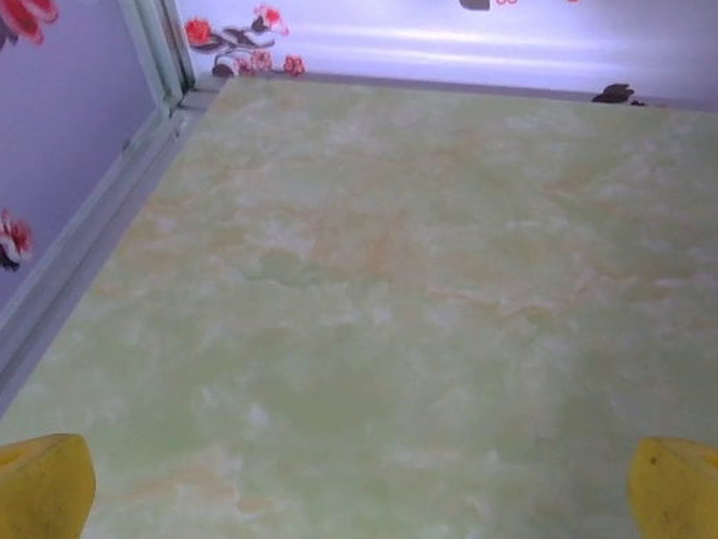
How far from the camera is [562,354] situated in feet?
0.949

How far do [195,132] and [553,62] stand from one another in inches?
11.85

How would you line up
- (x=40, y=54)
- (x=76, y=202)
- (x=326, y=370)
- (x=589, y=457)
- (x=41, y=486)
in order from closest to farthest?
(x=41, y=486), (x=589, y=457), (x=326, y=370), (x=40, y=54), (x=76, y=202)

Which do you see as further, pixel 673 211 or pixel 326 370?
pixel 673 211

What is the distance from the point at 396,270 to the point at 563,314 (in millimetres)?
100

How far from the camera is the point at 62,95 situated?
1.309 ft

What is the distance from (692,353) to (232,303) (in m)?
0.255

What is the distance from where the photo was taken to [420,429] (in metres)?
0.265

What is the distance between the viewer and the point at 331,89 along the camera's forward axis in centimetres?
46.9

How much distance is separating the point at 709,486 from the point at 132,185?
0.426 metres

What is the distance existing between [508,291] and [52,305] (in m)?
0.289

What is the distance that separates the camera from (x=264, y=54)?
493 millimetres

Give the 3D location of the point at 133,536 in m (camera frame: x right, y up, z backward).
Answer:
(-0.100, -0.119, -0.238)

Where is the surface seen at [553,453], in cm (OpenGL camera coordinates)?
(9.2, -8.7, -25.5)

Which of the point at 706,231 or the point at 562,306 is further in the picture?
the point at 706,231

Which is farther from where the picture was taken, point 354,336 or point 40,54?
point 40,54

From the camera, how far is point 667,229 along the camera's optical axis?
344 millimetres

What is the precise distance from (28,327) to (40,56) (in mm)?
191

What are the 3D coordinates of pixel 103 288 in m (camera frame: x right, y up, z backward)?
(-0.159, -0.012, -0.332)

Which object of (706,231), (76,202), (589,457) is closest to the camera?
(589,457)

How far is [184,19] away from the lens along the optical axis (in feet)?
1.593

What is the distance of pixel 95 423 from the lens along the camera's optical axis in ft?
0.899

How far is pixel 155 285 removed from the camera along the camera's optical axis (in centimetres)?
33.2
